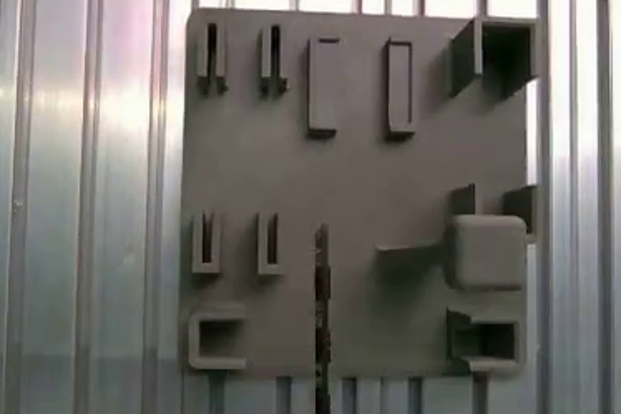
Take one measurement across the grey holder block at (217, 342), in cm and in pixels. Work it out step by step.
True span: about 3.3 cm
Opposite edges: (217, 308), (217, 369)
Span in pixels = 369 - 308 = 61 px
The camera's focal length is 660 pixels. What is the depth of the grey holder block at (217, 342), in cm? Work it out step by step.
Depth = focal length * true span / span in pixels = 660 * 3.3 / 61 = 35.7 cm
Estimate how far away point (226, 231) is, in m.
0.386
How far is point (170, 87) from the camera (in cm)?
39.3
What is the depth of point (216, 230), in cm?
36.1
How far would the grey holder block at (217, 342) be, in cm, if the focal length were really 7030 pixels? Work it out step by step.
Depth = focal length * true span / span in pixels = 7030 * 3.3 / 61 = 380.3 cm
